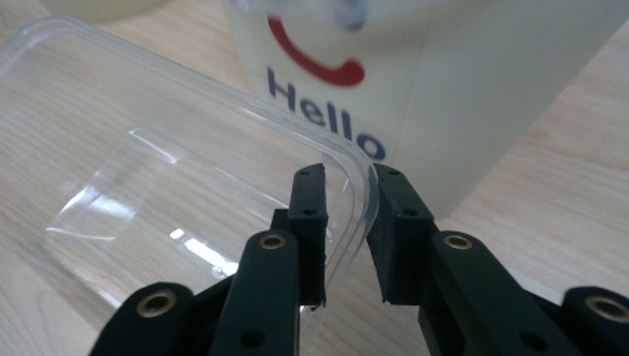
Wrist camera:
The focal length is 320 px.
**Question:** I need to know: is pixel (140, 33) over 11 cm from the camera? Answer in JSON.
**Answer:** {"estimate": true}

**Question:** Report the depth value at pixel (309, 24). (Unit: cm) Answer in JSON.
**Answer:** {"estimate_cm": 9.9}

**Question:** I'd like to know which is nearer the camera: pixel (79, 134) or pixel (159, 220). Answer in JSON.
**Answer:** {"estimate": "pixel (159, 220)"}

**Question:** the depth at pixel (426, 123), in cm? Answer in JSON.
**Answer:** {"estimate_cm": 10.9}

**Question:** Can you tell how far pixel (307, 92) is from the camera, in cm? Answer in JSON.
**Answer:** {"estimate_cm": 12.9}

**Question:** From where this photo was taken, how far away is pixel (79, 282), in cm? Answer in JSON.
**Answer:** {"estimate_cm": 16.0}

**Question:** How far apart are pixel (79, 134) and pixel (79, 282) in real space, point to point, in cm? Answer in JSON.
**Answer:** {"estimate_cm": 10.3}

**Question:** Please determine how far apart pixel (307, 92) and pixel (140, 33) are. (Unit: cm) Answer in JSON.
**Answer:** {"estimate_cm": 21.8}

